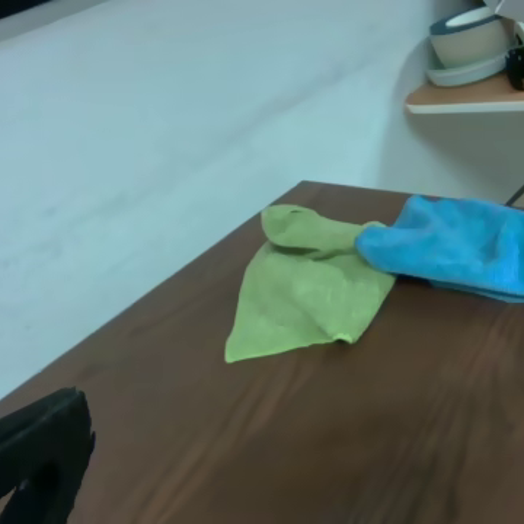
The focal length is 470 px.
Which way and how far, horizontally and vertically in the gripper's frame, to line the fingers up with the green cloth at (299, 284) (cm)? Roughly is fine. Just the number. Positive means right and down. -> [-2, 18]
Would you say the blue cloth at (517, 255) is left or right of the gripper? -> right
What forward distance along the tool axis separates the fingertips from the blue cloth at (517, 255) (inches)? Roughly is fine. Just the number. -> 13
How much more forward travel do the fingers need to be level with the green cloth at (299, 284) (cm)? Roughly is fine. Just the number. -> 41
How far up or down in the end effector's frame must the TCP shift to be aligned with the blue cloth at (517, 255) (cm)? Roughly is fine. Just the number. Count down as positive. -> 10
